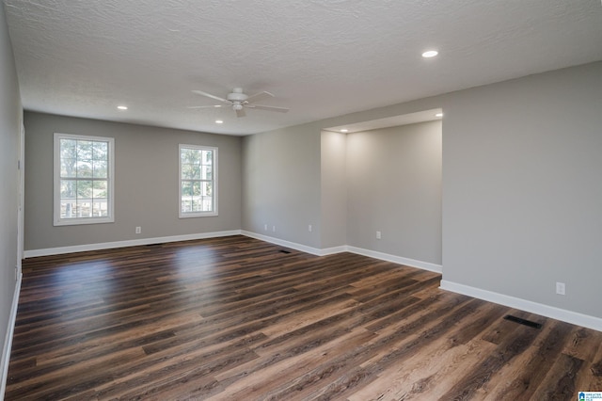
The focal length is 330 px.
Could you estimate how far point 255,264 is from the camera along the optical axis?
216 inches

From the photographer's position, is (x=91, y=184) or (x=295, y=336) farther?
(x=91, y=184)

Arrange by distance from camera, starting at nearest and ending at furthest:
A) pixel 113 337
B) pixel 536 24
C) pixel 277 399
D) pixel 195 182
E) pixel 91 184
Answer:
pixel 277 399, pixel 536 24, pixel 113 337, pixel 91 184, pixel 195 182

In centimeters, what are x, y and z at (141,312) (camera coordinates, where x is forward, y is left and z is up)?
(339, 165, -117)

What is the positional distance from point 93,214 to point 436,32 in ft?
21.9

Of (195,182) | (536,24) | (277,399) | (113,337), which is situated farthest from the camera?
(195,182)

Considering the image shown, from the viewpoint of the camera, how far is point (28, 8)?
2.26 m

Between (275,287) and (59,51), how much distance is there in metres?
3.37

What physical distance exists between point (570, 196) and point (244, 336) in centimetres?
342

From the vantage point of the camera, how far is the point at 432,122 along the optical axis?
16.6 feet

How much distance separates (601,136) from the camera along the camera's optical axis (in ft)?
10.0

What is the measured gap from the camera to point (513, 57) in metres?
3.03

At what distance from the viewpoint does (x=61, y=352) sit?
2588mm

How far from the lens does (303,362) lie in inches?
96.9

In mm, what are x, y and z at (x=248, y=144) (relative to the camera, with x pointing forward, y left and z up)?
(8148, 1300, 1393)

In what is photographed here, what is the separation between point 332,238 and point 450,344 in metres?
3.63

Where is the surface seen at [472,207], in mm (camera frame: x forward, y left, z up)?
(3967, -2080, -85)

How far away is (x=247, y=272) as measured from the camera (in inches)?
195

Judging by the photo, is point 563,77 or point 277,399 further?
point 563,77

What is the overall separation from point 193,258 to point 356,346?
391 cm

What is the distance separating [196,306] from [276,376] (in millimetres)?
1615

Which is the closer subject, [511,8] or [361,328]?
[511,8]

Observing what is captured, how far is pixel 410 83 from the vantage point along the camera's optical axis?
3787mm
